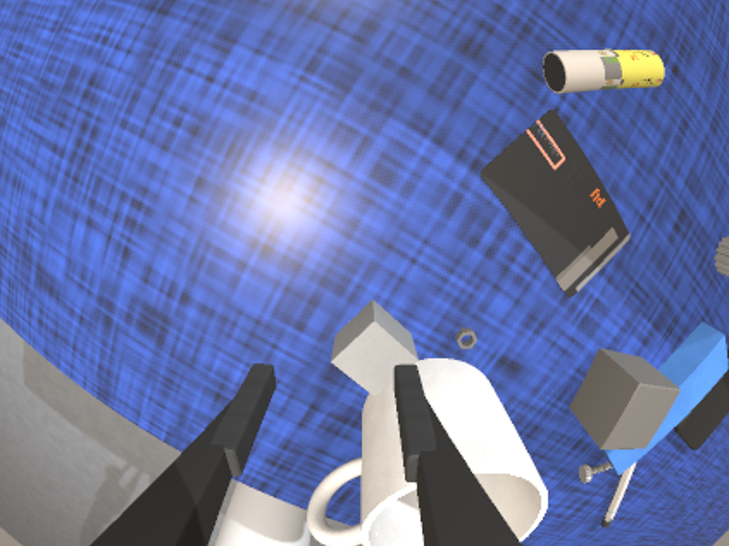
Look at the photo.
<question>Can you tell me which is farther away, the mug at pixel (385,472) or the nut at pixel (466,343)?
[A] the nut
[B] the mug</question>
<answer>A</answer>
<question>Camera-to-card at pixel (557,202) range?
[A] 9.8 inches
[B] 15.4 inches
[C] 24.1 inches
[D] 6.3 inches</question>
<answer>D</answer>
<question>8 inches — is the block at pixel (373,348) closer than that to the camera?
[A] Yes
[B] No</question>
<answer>A</answer>
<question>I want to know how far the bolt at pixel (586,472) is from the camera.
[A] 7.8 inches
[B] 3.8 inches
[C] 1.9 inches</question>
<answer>A</answer>
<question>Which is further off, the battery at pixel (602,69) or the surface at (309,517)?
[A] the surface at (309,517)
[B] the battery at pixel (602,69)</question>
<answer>A</answer>
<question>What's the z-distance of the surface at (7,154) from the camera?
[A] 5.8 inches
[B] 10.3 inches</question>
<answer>A</answer>
